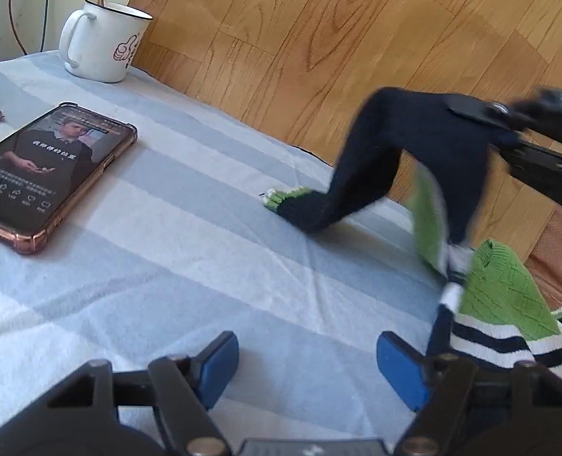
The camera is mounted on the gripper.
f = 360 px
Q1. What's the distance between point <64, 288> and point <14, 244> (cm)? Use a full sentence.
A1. From point <64, 288> to point <14, 244> it is 3.4 centimetres.

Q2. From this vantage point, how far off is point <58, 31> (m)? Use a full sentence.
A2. Point <58, 31> sits 0.414 metres from the camera.

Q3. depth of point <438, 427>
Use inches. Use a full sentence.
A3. From the viewpoint of this photo, point <438, 427> is 2.3 inches away.

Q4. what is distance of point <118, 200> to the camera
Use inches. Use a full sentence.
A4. Point <118, 200> lies at roughly 8.0 inches from the camera.

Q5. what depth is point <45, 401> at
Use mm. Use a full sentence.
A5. From the viewpoint of this photo, point <45, 401> is 66 millimetres away.

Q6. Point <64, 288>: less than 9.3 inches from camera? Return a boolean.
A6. True

